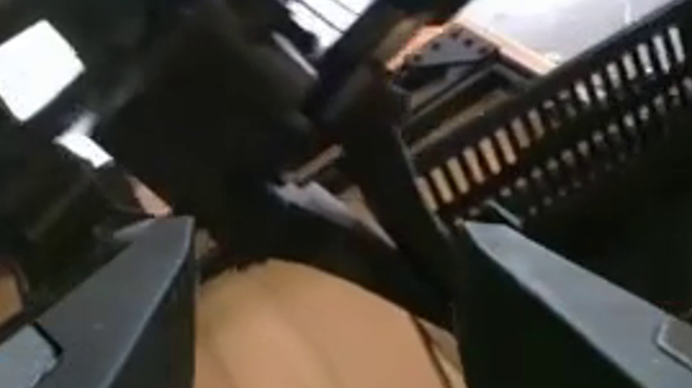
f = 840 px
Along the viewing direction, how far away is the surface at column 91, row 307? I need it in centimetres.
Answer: Around 7.6 centimetres
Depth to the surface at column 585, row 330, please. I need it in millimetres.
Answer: Around 78 millimetres
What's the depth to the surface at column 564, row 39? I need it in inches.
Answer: Around 83.3 inches
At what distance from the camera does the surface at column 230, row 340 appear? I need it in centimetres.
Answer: Around 61.8 centimetres
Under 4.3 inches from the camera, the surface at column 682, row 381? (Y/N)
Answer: Y
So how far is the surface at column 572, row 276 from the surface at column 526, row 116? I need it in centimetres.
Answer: Around 37.8 centimetres
